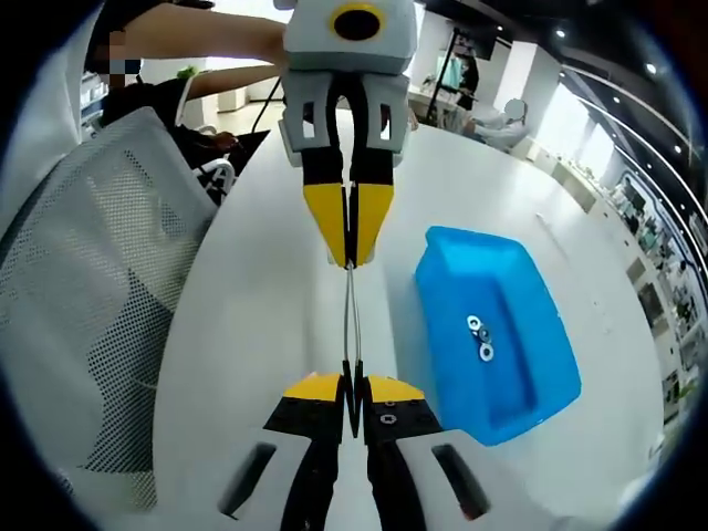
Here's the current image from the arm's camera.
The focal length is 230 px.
Prompt: Along the viewing direction, how far away is the spot at pixel column 480, row 409? I need it in cm. Answer in JSON.
Response: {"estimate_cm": 10.0}

Prompt: Is the spot at pixel column 311, row 257 less than 30 centimeters out from the lens? Answer in JSON.
Response: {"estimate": true}

Prompt: Does the spot at pixel column 172, row 352 fall at a range of less than 5 centimeters from the camera? Answer in JSON.
Response: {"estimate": false}

Prompt: Which sits further from the lens, the spot at pixel column 214, row 105 or the spot at pixel column 490, row 101? Answer in JSON.
Response: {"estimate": "spot at pixel column 490, row 101"}

